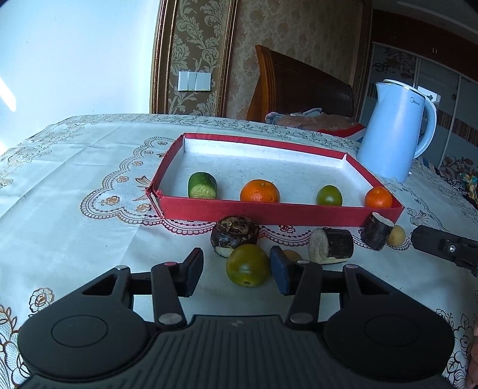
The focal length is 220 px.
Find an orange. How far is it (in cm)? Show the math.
Location: (259, 191)
Opposite edges: (241, 189), (278, 192)
Size in the image = sqrt((278 - 241)**2 + (192 - 189)**2) = 37 px
True size ~ 4.1 cm
Depth = focal length * true size / size in the image = 220 * 4.1 / 37 = 24.4 cm
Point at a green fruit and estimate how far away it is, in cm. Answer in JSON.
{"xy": [329, 195], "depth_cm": 25.9}
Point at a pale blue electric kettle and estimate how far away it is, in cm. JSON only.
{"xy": [389, 149], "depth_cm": 41.9}
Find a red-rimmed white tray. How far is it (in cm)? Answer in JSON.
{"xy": [299, 169], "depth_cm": 37.4}
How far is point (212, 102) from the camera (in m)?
1.04
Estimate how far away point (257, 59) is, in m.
1.12
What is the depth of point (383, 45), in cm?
234.3
